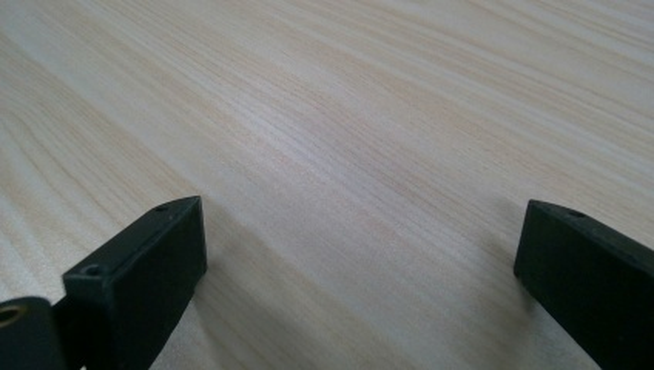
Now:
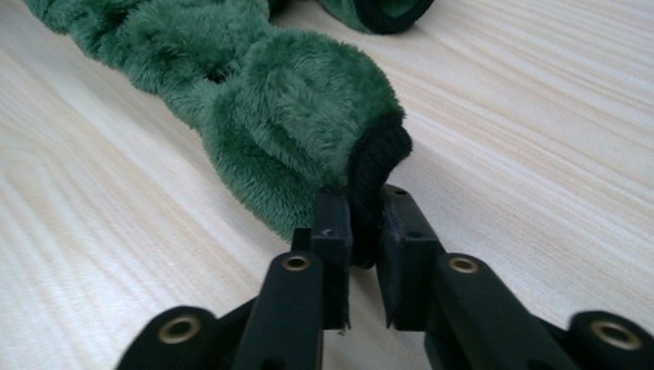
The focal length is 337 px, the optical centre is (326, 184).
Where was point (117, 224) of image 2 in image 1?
[102, 196]
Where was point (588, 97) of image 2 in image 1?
[626, 51]
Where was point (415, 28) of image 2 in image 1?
out of view
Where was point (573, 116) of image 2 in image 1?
[612, 70]
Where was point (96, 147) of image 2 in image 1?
[73, 110]
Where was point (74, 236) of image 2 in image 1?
[48, 212]
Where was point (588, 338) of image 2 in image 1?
on the gripper
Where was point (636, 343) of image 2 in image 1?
on the gripper
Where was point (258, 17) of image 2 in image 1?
out of view
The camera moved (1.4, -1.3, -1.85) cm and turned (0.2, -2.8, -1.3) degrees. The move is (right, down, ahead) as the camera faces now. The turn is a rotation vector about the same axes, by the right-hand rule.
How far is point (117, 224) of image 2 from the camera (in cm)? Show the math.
Same point in image 1: (102, 196)
Lens distortion: small
Without the rotation = (102, 196) rotated by (-0.2, 2.8, 1.3) degrees = (125, 192)
Shift in y = 192 - 224 = -32 px
Pixels from centre = 192 - 184 = 8 px
Depth = (focal length · move down - pixels from centre · move ahead) / shift = (337 · (-1.3) - 8 · (-1.85)) / (-32) = (-438.1 - (-14.8)) / (-32) = -423.3 / (-32) = 13.2 cm
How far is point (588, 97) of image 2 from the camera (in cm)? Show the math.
Same point in image 1: (626, 51)
Lens distortion: small
Without the rotation = (626, 51) rotated by (-0.2, 2.8, 1.3) degrees = (660, 53)
Shift in x = 660 - 588 = 72 px
Pixels from centre = 660 - 326 = 334 px
Depth = (focal length · move right - pixels from centre · move ahead) / shift = (337 · 1.4 - 334 · (-1.85)) / 72 = (471.8 - (-617.9)) / 72 = 1089.7 / 72 = 15.1 cm
